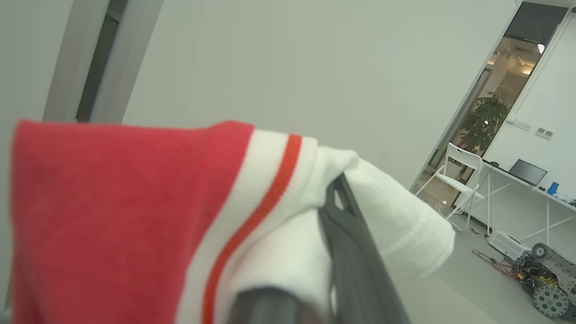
How far is the spot at [358, 106] from where the picture was taken?
a) 0.7m b) 1.1m
Answer: a
How far is the spot at [468, 208] from where the picture was taken?
a) 3.4m b) 6.9m
Answer: a
How far is the spot at [493, 190] from where the picture was taken?
a) 1.5m b) 3.2m c) 1.0m d) 2.2m
Answer: b
How far is the spot at [497, 286] from where the picture was taken?
a) 0.7m b) 1.2m c) 3.8m d) 2.1m
Answer: d
How far is the spot at [181, 24] from where the picture was taken?
a) 0.4m b) 0.2m
Answer: a
How far is the spot at [562, 281] from where the picture was taken?
a) 1.2m b) 0.7m c) 2.1m
Answer: c
What depth would a depth sensor at the camera report for the spot at [465, 269]?
a) 1.6m b) 2.2m
Answer: b
